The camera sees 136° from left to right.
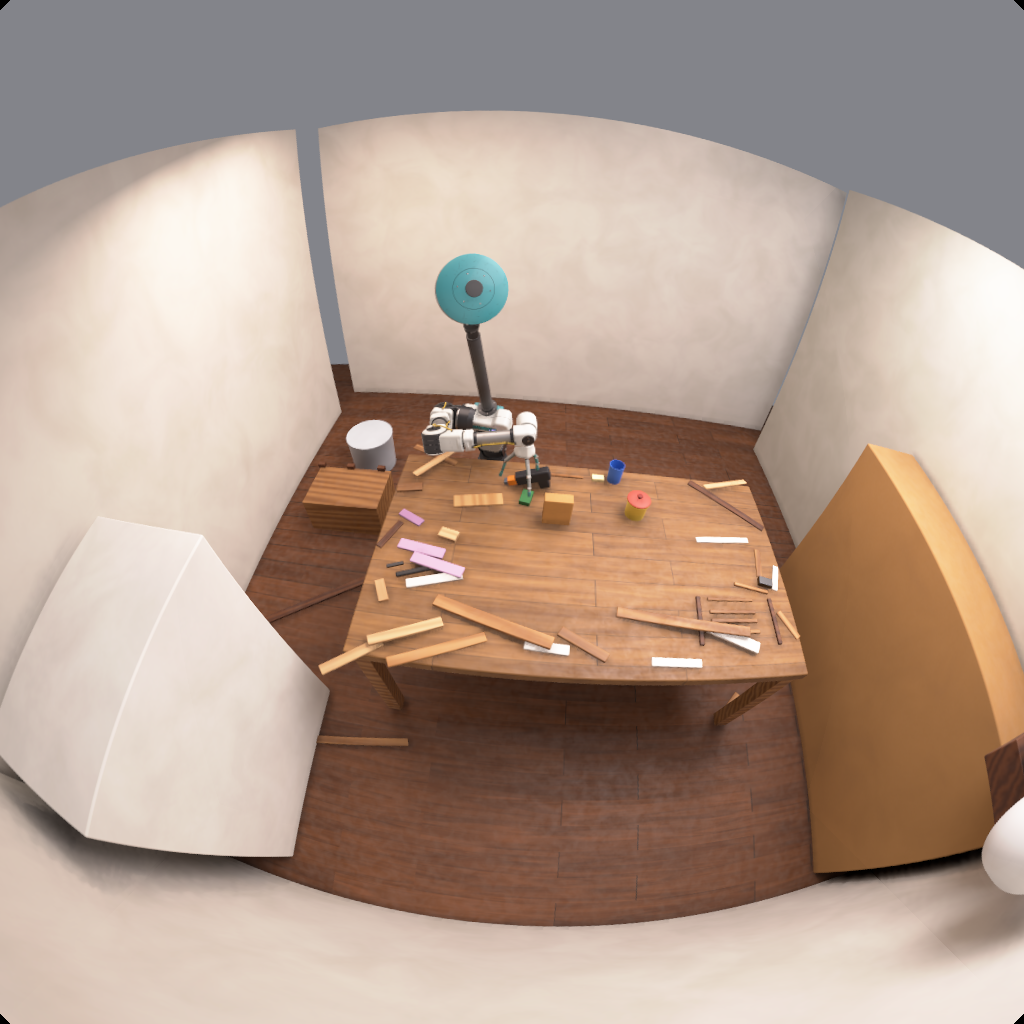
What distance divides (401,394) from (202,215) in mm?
2511

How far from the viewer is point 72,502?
40.74 inches

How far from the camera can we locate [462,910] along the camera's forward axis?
4.300ft

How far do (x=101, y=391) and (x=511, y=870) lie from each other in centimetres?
265.6

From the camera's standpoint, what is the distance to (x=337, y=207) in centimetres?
254.3

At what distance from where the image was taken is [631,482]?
204.3 centimetres

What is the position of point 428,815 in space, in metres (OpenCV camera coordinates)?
(-0.382, 1.390, 1.617)

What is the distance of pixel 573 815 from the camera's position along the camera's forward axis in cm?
164.3

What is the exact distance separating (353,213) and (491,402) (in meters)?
2.227

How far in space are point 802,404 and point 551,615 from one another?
2.682 meters

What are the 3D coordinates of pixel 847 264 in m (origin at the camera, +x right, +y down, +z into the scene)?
(2.286, -1.686, 1.971)

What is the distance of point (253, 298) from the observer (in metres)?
2.041

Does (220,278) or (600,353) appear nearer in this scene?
(220,278)

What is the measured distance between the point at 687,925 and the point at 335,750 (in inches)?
71.82

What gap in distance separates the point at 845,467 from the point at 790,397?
92.7 cm

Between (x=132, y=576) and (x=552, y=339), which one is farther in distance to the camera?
(x=552, y=339)

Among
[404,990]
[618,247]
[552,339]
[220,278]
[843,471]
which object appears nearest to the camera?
[404,990]

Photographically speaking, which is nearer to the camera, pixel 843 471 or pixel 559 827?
pixel 559 827

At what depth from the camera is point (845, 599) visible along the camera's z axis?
171.1 cm

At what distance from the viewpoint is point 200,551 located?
3.360 ft

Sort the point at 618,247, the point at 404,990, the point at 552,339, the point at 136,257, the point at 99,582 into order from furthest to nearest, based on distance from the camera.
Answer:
the point at 552,339, the point at 618,247, the point at 136,257, the point at 99,582, the point at 404,990

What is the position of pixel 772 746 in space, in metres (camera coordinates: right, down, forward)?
(1.420, 1.278, 1.816)

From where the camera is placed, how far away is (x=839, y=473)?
2.287 m
